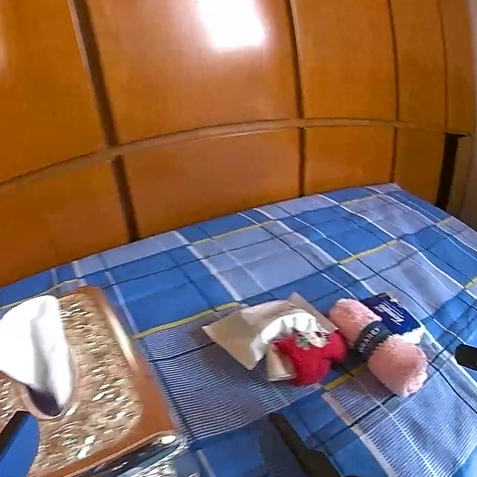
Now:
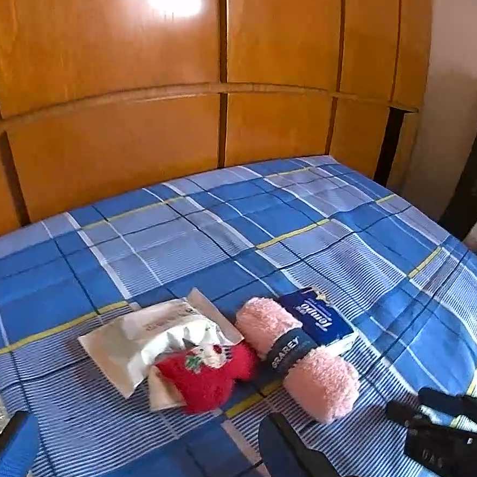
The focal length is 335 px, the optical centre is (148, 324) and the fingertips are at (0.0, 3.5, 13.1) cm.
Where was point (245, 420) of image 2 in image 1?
[339, 393]
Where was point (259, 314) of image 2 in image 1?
[348, 310]
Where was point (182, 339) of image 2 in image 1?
[291, 327]
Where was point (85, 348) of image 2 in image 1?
[209, 334]
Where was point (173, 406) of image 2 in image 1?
[286, 377]
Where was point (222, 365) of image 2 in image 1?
[323, 345]
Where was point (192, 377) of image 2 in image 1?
[302, 352]
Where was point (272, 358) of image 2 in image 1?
[358, 344]
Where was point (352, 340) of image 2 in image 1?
[420, 334]
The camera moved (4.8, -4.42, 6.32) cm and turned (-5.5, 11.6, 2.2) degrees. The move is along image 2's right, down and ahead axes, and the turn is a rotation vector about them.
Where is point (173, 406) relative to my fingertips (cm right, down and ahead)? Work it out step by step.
In image 1: (286, 377)
Lens distortion: large, but it has little effect on this depth
Without the rotation = (286, 377) rotated by (5.5, -11.6, -2.2) degrees = (212, 338)
Shift in y = 338 - 406 = -68 px
Pixels from centre = 338 - 324 = 14 px
Depth = (focal length · move down - pixels from centre · move ahead) / shift = (335 · (-4.42) - 14 · 6.32) / (-68) = (-1480.7 - 88.48) / (-68) = -1569.18 / (-68) = 23.1 cm
Right of the camera ≈ 1.8 cm
Down from the camera ≈ 5.8 cm
From the fingertips = (right, down, depth) - fingertips = (1.8, 5.8, 23.1) - (0.0, 3.5, 13.1) = (1.8, 2.3, 10.0) cm
Would closing now pinch that exact spot? no
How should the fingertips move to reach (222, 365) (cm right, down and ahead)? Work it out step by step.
In image 1: (323, 345)
Lens distortion: large, but it has little effect on this depth
Without the rotation = (323, 345) rotated by (5.5, -11.6, -2.2) degrees = (244, 307)
Shift in y = 307 - 365 = -58 px
Pixels from centre = 307 - 324 = -17 px
Depth = (focal length · move down - pixels from centre · move ahead) / shift = (335 · (-4.42) - (-17) · 6.32) / (-58) = (-1480.7 - (-107.44)) / (-58) = -1373.26 / (-58) = 23.7 cm
Right of the camera = (x - centre x) · depth / focal length = (222 - 148) · 23.7 / 335 = 5.2 cm
Down from the camera = (y - centre y) · depth / focal length = (365 - 324) · 23.7 / 335 = 2.9 cm
From the fingertips = (right, down, depth) - fingertips = (5.2, 2.9, 23.7) - (0.0, 3.5, 13.1) = (5.2, -0.6, 10.6) cm
Would closing now pinch that exact spot? no
